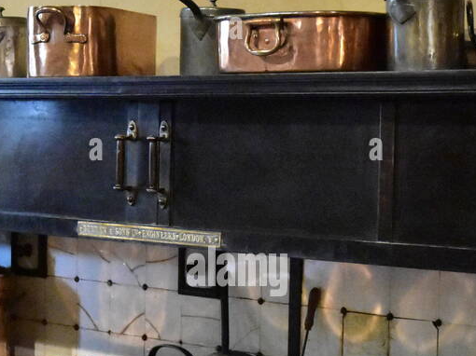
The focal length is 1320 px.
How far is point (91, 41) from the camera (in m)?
3.78
